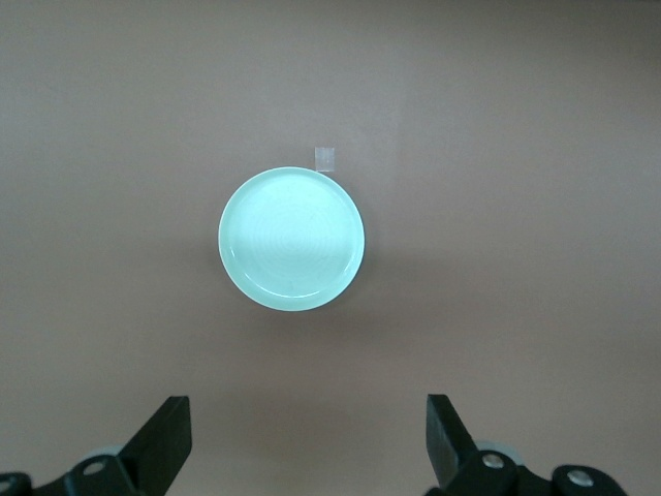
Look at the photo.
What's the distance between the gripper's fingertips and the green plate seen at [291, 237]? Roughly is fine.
0.37m
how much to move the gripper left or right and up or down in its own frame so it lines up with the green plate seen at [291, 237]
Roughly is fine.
left: 0.05m, up: 0.05m
